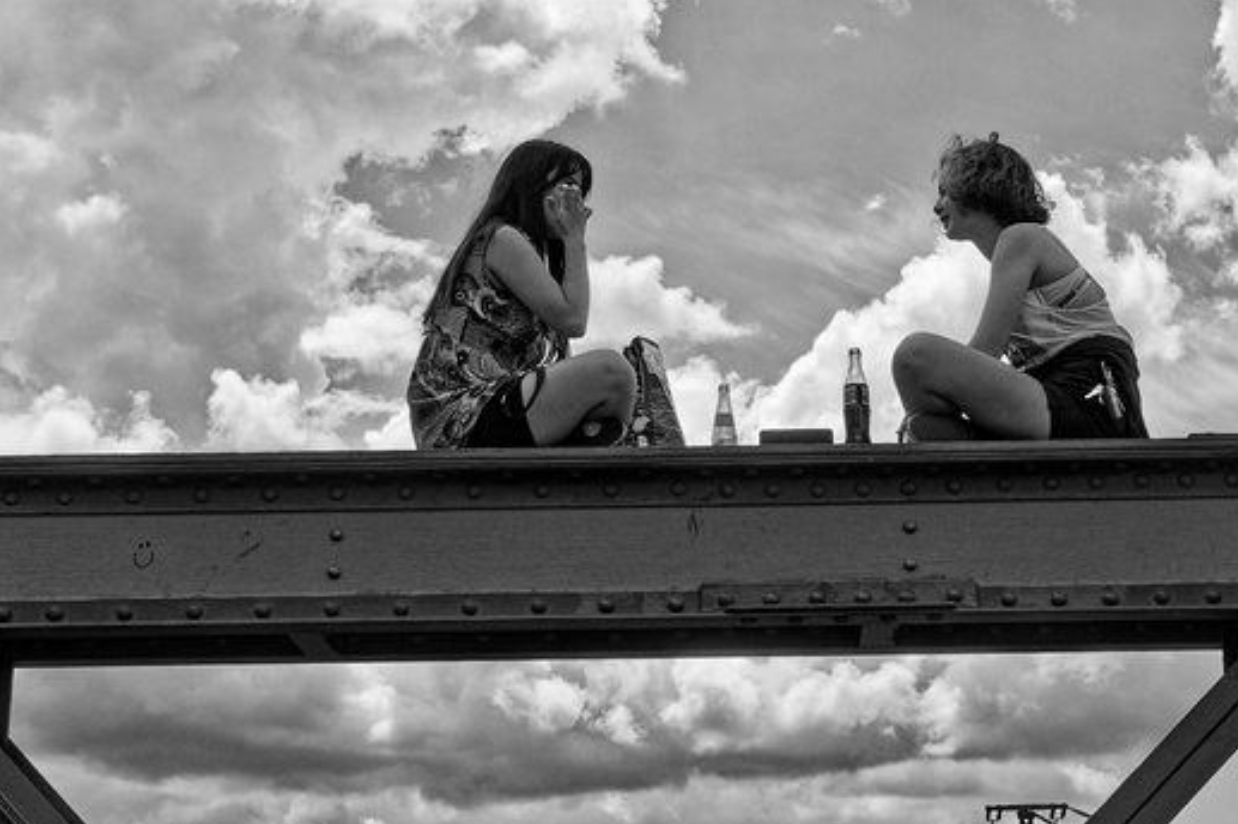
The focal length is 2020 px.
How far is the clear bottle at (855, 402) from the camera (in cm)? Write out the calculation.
Endpoints: (854, 347), (857, 445)
Physical span: about 23.1 cm
Span in the image = sqrt((857 - 854)^2 + (445 - 347)^2) = 98 px
Depth = focal length * physical span / span in the image = 2020 * 23.1 / 98 = 476.1 cm
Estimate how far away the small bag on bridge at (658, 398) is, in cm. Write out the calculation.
Endpoints: (651, 338), (653, 447)
Physical span: about 26.4 cm
Span in the image = sqrt((653 - 651)^2 + (447 - 338)^2) = 109 px
Depth = focal length * physical span / span in the image = 2020 * 26.4 / 109 = 489.2 cm
